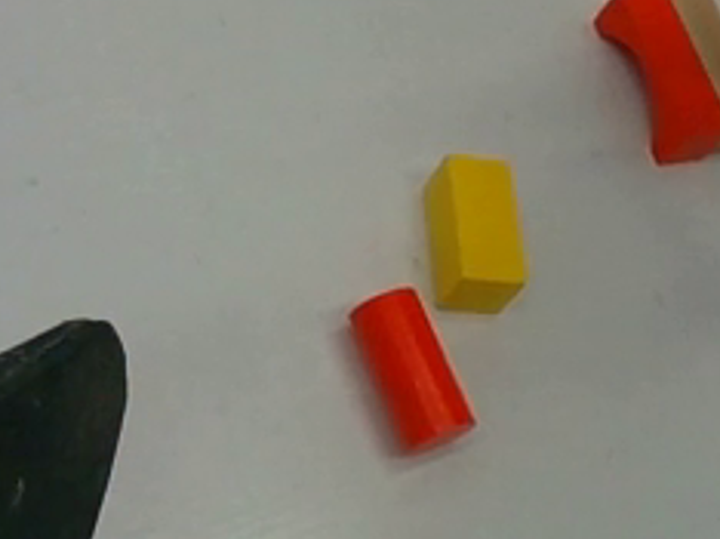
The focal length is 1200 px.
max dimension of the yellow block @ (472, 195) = 5.9 centimeters
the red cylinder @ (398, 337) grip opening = 2.4 centimeters
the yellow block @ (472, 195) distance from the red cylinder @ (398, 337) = 6.6 centimeters
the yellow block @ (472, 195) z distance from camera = 43.7 centimeters
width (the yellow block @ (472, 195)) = 3.1 centimeters
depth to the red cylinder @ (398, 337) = 39.6 centimeters
